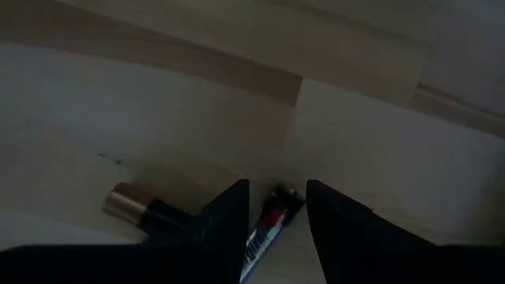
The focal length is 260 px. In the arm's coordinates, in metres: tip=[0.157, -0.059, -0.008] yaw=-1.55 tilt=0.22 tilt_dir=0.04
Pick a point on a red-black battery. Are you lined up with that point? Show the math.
Red-black battery: pixel (267, 225)
Where the gripper would land: (278, 183)
Offset right in the picture ≈ -0.005 m
Offset up in the picture ≈ -0.019 m
Picture right, in the arm's axes = (cos(yaw), sin(yaw)) = (cos(-1.55), sin(-1.55)) = (0.021, -1.000)
Picture up, in the arm's axes = (-sin(yaw), cos(yaw)) = (1.000, 0.021)
Move = offset right × picture right + offset up × picture up = -0.005 × (0.021, -1.000) + (-0.019) × (1.000, 0.021) = (-0.019, 0.005) m
Goal = tip + move = (0.157, -0.059) + (-0.019, 0.005) = (0.138, -0.054) m
Distance to move = √((-0.019)² + 0.005²) = 0.01965 m
Lined up (within 0.02 m)? 0.01965 < 0.02, so yes
